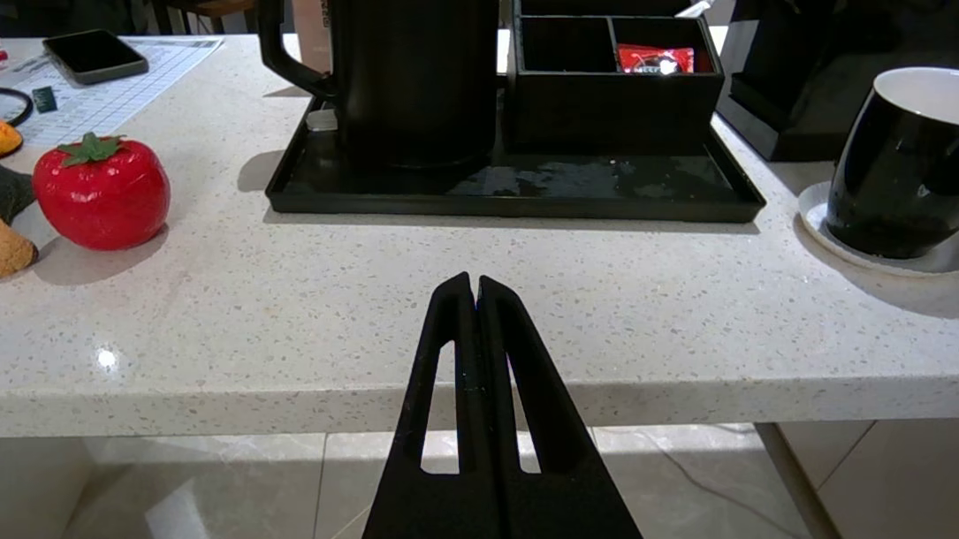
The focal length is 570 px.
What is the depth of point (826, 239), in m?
0.386
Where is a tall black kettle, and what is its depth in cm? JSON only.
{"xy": [414, 79], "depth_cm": 42.3}
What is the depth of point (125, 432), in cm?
33.0
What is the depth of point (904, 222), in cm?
35.1
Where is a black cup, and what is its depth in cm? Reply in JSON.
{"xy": [909, 169], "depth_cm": 33.1}
